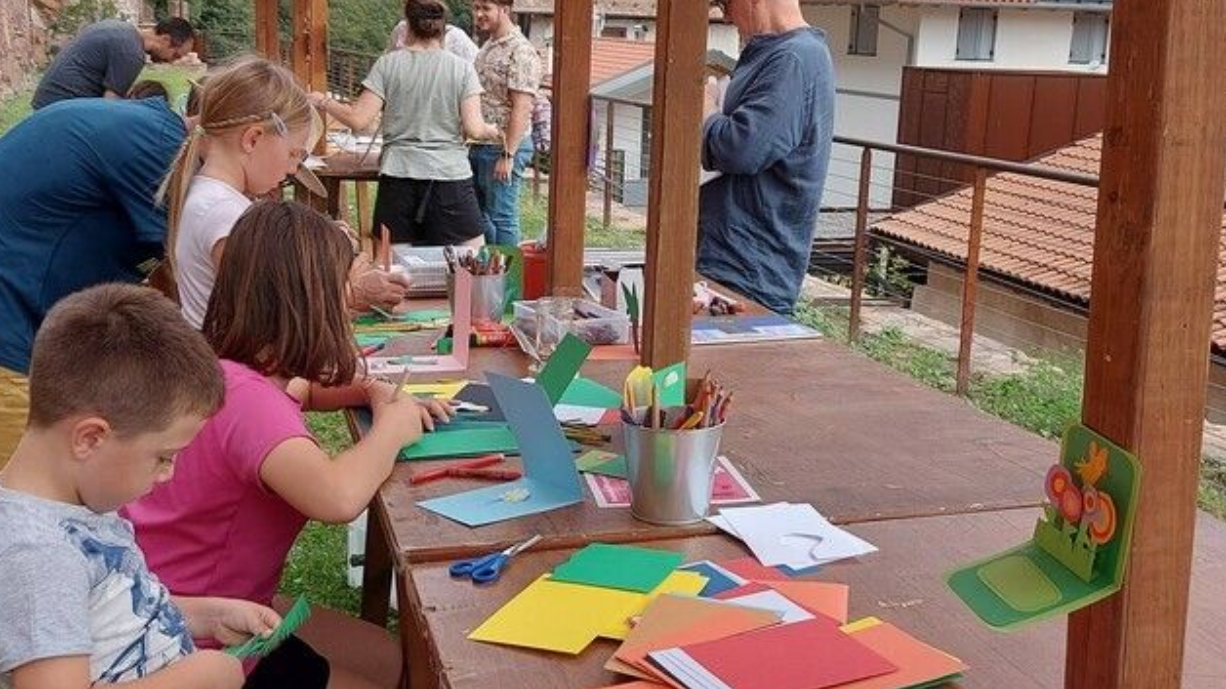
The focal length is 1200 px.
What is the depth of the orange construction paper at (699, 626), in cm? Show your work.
Opposite edges: (607, 666), (777, 619)
True span ~ 17.8 cm
Apparent span = sqrt((777 - 607)**2 + (666 - 619)**2) = 176 px
Depth = focal length * true span / apparent span = 1200 * 17.8 / 176 = 121.4 cm
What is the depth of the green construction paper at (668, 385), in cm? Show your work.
Opposite edges: (670, 364), (670, 408)
True span ~ 5.5 cm
Apparent span = 408 - 364 = 44 px
Depth = focal length * true span / apparent span = 1200 * 5.5 / 44 = 150.0 cm
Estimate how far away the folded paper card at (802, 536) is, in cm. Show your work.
Opposite edges: (705, 519), (877, 550)
True span ~ 21.7 cm
Apparent span = sqrt((877 - 705)**2 + (550 - 519)**2) = 175 px
Depth = focal length * true span / apparent span = 1200 * 21.7 / 175 = 148.8 cm
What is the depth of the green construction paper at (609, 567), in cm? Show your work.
Opposite edges: (551, 575), (682, 557)
True span ~ 15.2 cm
Apparent span = sqrt((682 - 551)**2 + (575 - 557)**2) = 132 px
Depth = focal length * true span / apparent span = 1200 * 15.2 / 132 = 138.2 cm
